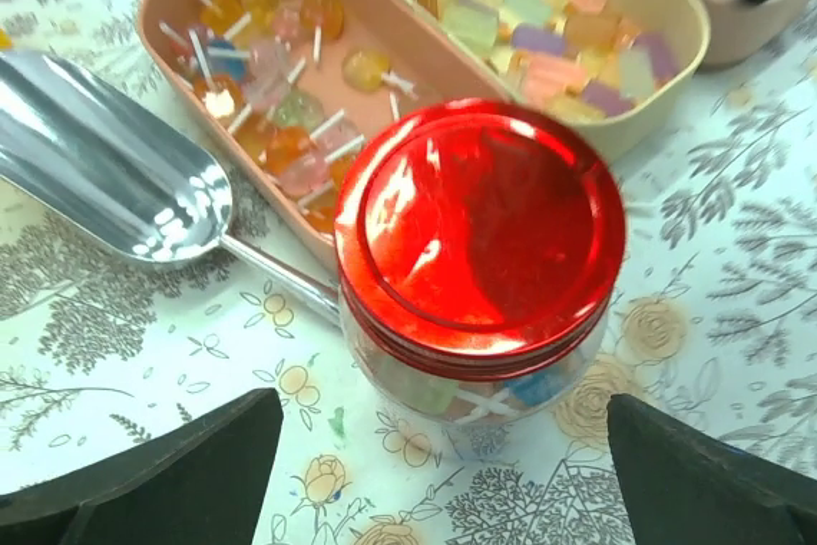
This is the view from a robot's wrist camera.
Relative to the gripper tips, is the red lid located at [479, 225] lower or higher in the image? higher
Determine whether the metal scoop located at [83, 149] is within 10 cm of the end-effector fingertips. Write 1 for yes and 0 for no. 0
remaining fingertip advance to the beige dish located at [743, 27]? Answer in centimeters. 19.9 cm
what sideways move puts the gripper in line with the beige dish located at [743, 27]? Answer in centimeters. right by 14.0 cm
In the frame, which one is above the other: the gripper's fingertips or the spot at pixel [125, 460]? the gripper's fingertips
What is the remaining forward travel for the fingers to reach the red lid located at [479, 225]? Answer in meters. 0.011 m
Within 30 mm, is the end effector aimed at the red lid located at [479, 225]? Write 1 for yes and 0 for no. 0
